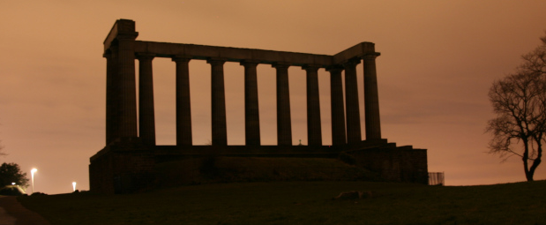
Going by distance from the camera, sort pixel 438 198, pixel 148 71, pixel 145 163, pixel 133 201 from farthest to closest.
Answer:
pixel 148 71 → pixel 145 163 → pixel 133 201 → pixel 438 198

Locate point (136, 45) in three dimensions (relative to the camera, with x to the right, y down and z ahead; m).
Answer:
(-13.28, -6.53, 58.47)

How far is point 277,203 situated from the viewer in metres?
28.5

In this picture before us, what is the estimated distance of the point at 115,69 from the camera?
58398 millimetres

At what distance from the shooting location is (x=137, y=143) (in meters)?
52.8

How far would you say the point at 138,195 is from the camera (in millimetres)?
42980

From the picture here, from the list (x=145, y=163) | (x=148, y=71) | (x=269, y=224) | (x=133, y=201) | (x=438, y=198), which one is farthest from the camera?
(x=148, y=71)

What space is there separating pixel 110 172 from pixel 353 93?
93.5 ft

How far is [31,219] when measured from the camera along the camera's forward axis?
2929cm

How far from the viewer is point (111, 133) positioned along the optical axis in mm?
61297

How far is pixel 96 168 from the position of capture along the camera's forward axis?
58.9m

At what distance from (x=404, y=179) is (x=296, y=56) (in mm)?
18750

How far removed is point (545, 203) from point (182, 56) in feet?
152

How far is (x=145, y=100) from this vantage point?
5863cm

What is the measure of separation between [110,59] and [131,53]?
8343 millimetres

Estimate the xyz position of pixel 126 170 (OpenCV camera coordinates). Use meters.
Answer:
(-11.62, 4.63, 47.89)

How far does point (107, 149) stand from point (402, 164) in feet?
88.4

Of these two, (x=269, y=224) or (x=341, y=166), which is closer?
(x=269, y=224)

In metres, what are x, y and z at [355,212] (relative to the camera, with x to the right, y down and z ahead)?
(3.06, 3.67, 21.77)

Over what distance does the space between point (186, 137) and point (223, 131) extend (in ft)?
12.5

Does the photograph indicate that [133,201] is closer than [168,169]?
Yes

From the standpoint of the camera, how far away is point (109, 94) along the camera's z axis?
62.8 metres

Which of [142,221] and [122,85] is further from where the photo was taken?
[122,85]
